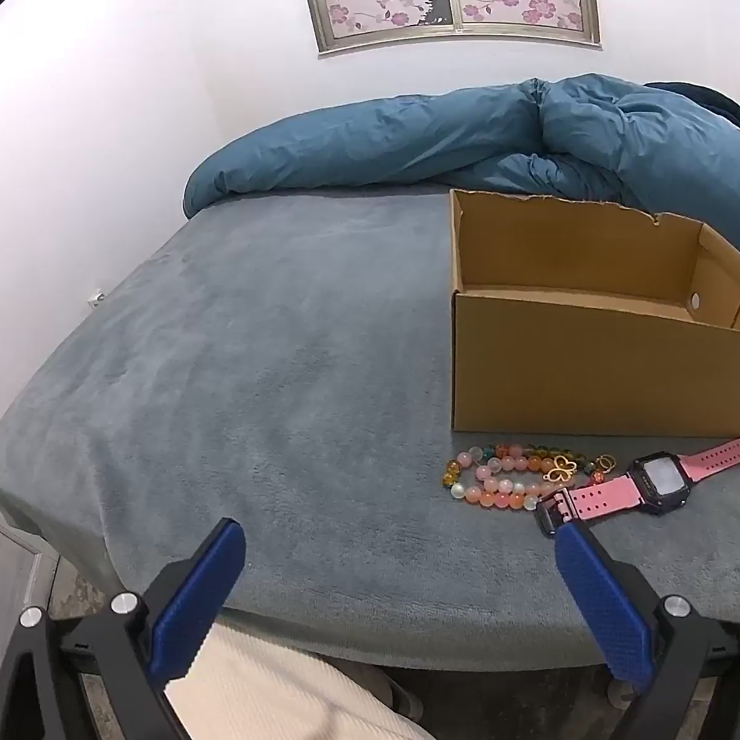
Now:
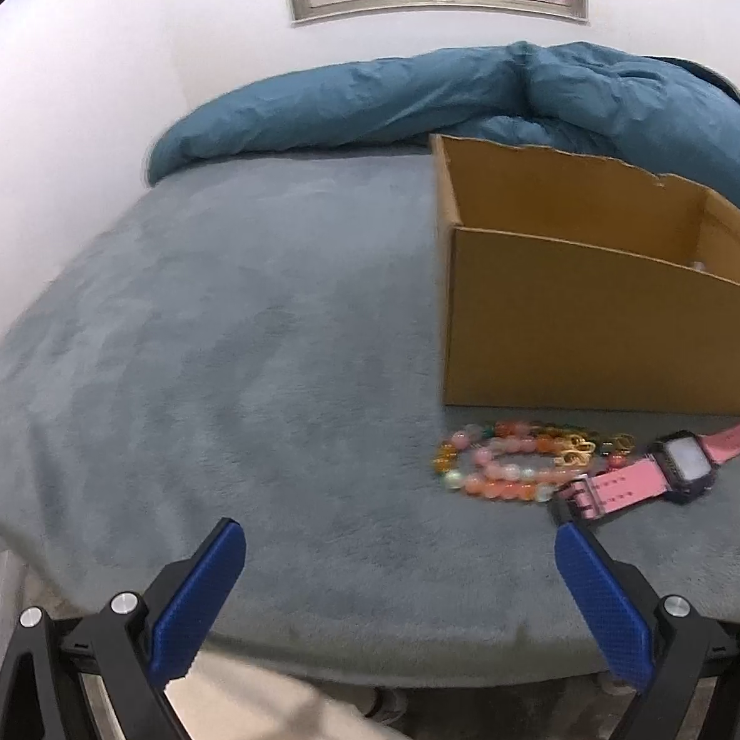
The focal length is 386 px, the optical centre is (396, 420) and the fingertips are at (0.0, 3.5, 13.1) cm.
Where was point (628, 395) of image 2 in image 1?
[612, 422]
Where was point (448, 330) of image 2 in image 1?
[453, 373]
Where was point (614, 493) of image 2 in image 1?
[590, 504]
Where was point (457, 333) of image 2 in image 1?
[463, 377]
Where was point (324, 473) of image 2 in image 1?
[354, 485]
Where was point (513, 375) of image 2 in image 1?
[509, 407]
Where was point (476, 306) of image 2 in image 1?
[477, 357]
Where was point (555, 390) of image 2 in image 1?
[546, 419]
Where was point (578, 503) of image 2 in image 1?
[558, 511]
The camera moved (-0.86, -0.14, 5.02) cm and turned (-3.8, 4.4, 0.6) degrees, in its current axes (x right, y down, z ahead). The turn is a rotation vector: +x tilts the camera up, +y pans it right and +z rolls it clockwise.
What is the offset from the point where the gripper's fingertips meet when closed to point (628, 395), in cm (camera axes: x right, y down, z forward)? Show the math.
Match in image 1: (612, 422)
Lens distortion: too large to triangulate
Depth: about 20.9 cm
Right of the camera: about 14.6 cm
Down from the camera: about -1.5 cm
From the fingertips = (right, down, depth) - fingertips = (14.6, -1.5, 20.9) - (0.0, 3.5, 13.1) = (14.6, -5.0, 7.8) cm
Between the fingers? no
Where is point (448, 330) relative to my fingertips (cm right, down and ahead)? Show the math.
Match in image 1: (453, 373)
Lens distortion: small
With the camera's turn undone = (453, 373) rotated by (3.8, -4.4, -0.6) degrees = (423, 347)
Parallax in x = 423 - 448 = -25 px
Pixels from centre = 423 - 396 = 27 px
Depth = (focal length * move right - pixels from centre * move ahead) / parallax = (386 * (-0.86) - 27 * 5.02) / (-25) = (-331.96 - 135.54) / (-25) = -467.5 / (-25) = 18.7 cm
Right of the camera: about 2.6 cm
Down from the camera: about -4.5 cm
From the fingertips = (right, down, depth) - fingertips = (2.6, -4.5, 18.7) - (0.0, 3.5, 13.1) = (2.6, -8.0, 5.6) cm
Between the fingers? no
